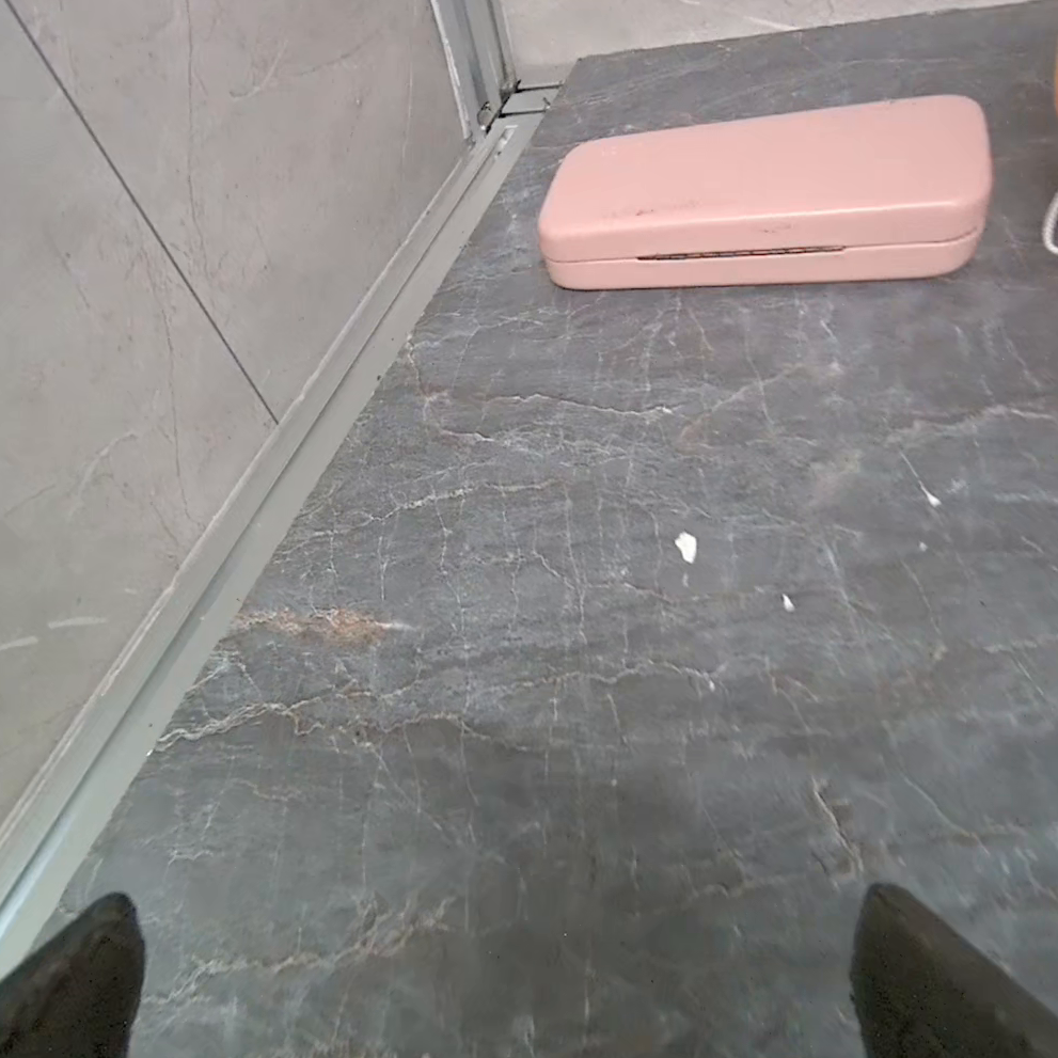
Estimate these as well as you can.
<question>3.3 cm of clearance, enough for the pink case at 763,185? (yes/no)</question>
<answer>no</answer>
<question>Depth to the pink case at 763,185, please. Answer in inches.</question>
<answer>10.4</answer>
